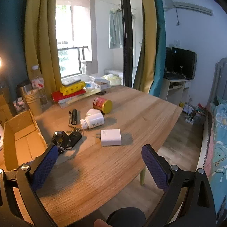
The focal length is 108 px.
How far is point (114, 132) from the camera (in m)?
0.30
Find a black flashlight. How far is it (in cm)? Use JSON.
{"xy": [74, 116], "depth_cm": 41.1}
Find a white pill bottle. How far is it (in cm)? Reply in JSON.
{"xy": [92, 122], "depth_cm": 34.6}
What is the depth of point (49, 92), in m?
0.57
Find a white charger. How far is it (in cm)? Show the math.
Pixel: (111, 137)
Edge pixels: (100, 138), (121, 137)
Size in the image = √((121 − 100)² + (138 − 137)²) = 21 px
True size ≈ 5.8 cm
Distance from the camera = focal length × true size / size in the image = 108 × 5.8 / 21 = 29.8 cm
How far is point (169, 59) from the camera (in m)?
1.25
